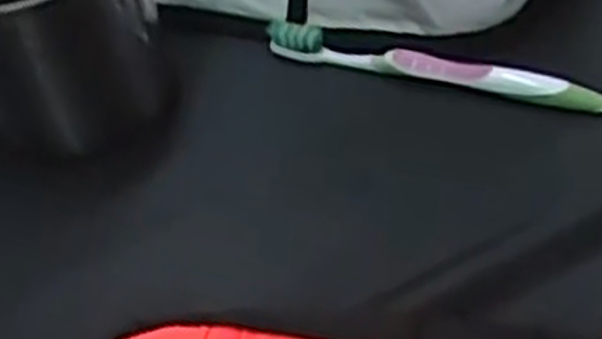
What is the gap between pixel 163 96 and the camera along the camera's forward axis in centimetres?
55.1

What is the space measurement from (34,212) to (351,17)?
7.64 inches

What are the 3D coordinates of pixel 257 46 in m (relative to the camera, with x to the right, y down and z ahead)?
(-0.023, -0.067, 0.573)

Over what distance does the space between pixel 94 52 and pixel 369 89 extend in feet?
0.455

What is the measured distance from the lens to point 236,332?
338 mm

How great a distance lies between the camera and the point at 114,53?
530 mm

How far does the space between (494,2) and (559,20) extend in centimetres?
16.7

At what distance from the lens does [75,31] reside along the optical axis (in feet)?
1.691

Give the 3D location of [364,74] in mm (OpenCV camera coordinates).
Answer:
(34, -50, 542)

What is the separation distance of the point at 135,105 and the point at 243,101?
0.184 ft

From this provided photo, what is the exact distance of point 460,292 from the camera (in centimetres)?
41.3

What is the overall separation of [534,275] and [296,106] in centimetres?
18.3

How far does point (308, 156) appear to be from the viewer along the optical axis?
1.718ft

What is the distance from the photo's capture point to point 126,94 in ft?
1.759

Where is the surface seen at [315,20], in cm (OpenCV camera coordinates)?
(0.9, -8.2, 57.1)

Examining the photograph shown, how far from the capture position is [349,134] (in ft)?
1.722

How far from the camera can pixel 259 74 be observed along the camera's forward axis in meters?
0.564

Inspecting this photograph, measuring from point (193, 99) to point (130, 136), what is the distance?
42 millimetres
